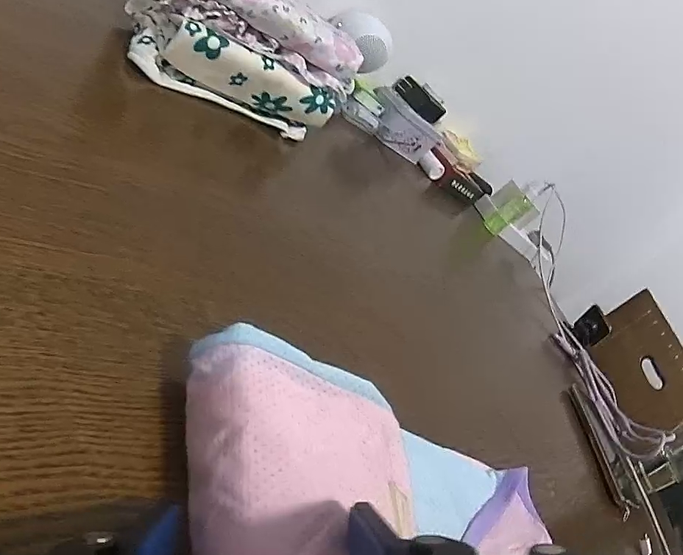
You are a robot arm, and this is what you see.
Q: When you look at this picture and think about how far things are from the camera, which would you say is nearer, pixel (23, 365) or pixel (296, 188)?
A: Closer: pixel (23, 365)
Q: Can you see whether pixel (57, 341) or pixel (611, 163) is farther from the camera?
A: I'd go with pixel (611, 163).
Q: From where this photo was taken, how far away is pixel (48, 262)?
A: Approximately 192 millimeters.
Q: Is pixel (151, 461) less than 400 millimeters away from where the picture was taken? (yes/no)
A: yes
